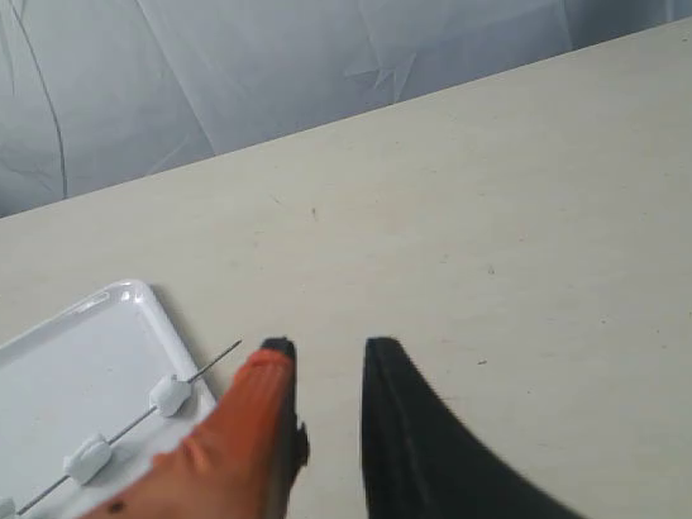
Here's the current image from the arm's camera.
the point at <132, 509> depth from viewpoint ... 6.5 cm
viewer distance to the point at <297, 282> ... 46.2 cm
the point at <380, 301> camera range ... 41.7 cm
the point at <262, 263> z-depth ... 49.6 cm
